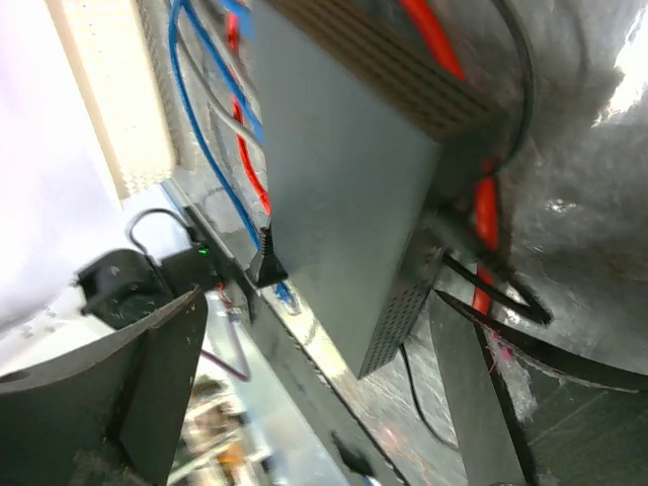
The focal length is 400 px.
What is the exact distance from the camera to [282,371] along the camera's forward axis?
44.2cm

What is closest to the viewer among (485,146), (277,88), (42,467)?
(42,467)

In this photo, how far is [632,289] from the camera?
4.42 inches

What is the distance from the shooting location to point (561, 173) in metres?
0.117

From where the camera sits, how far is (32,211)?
0.639m

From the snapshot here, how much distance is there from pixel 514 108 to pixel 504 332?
69 mm

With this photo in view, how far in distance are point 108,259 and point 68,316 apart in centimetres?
7.3

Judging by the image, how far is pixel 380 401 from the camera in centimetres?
27.4

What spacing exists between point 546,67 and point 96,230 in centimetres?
77.4

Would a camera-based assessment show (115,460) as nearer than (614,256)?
Yes

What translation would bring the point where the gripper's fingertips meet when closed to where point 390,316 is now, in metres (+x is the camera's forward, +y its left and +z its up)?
(0.015, -0.030, -0.009)

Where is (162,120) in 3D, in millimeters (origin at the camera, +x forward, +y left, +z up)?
(464, 188, 145)

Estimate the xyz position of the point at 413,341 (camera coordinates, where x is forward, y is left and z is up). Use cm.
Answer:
(21.3, -4.9, -5.3)

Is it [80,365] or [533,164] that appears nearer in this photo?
[80,365]

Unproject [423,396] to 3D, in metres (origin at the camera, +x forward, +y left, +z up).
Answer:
(0.225, -0.058, -0.087)

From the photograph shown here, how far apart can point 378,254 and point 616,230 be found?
0.228 feet

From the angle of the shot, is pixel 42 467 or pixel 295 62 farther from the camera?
pixel 295 62

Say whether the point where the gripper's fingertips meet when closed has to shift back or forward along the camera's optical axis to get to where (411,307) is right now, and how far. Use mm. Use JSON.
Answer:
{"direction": "forward", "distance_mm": 22}

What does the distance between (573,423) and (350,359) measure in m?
0.154

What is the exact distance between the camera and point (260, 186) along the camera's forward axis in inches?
10.92

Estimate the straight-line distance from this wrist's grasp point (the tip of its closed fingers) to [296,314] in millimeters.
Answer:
202

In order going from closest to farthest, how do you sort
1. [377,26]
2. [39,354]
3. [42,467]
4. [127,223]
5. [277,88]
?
[42,467], [377,26], [277,88], [39,354], [127,223]

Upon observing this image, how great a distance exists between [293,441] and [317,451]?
9.6 centimetres

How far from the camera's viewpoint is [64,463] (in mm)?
68

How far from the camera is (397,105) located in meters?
0.101

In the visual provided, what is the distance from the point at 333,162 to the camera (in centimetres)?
13.8

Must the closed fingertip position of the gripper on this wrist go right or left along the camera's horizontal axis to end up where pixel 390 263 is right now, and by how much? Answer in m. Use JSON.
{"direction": "right", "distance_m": 0.025}
